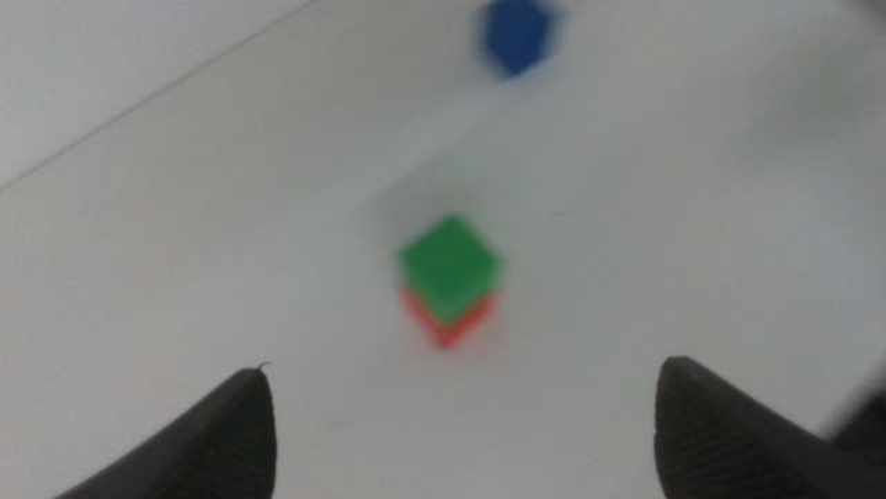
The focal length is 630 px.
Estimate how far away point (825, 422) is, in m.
0.468
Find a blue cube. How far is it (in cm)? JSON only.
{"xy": [505, 29], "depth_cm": 57.5}
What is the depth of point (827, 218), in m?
0.540
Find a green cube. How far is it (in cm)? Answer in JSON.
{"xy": [450, 264], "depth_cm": 40.6}
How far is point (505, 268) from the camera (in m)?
0.526
